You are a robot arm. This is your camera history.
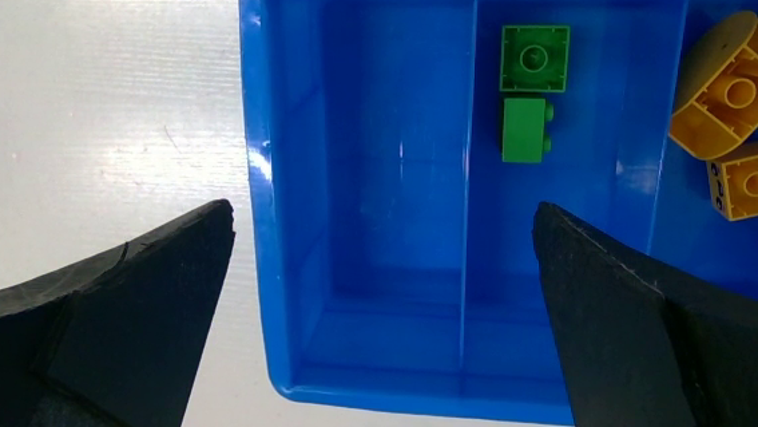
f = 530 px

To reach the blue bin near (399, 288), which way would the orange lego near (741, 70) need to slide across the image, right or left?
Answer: Left.
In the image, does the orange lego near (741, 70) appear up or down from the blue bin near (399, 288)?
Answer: Up.
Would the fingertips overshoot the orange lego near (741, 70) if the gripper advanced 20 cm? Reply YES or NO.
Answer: YES.
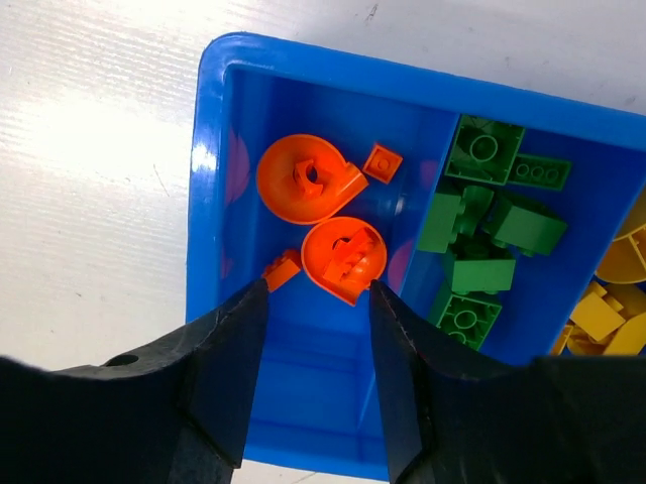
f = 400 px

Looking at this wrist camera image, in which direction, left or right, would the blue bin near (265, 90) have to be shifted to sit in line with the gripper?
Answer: Right.
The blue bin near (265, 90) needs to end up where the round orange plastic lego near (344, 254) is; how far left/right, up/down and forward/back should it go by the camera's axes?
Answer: Right by 4.0 cm, down by 8.3 cm and forward by 2.4 cm.
